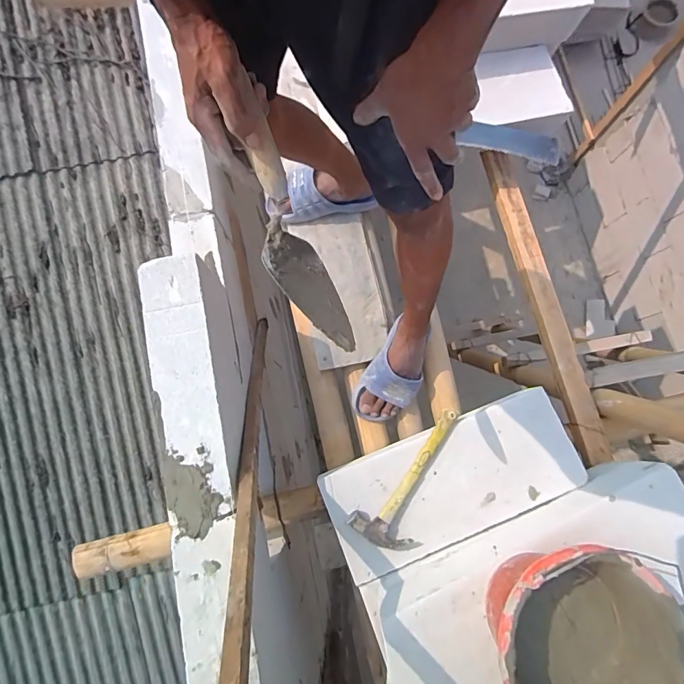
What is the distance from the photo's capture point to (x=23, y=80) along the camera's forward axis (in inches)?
83.54

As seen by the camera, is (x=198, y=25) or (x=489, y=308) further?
(x=489, y=308)

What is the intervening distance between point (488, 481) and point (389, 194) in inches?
22.41

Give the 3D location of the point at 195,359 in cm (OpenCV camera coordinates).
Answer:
(-22.5, 2.7, 65.6)

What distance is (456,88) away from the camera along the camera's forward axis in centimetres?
38.4

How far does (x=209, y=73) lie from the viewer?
0.38 meters

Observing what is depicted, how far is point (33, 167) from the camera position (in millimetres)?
2118

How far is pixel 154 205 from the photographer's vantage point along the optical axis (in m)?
2.17

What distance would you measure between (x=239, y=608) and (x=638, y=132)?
2633 millimetres

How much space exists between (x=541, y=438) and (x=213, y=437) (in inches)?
24.08

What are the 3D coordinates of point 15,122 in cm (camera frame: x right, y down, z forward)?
(-161.4, -108.4, 211.5)

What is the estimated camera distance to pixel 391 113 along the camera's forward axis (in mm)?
417

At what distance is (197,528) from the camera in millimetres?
609

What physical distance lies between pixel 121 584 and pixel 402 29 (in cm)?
261.2

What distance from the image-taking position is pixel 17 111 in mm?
2122

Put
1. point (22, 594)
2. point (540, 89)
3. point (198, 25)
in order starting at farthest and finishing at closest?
point (22, 594)
point (540, 89)
point (198, 25)

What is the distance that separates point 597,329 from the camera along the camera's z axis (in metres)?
2.53

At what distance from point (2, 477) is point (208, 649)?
2108 mm

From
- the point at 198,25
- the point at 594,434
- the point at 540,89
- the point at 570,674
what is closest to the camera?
the point at 198,25

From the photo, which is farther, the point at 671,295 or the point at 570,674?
the point at 671,295

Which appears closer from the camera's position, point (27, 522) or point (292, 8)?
point (292, 8)

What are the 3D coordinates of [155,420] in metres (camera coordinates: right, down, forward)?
(-0.944, 0.398, 2.166)

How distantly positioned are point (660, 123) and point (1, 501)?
11.875 ft
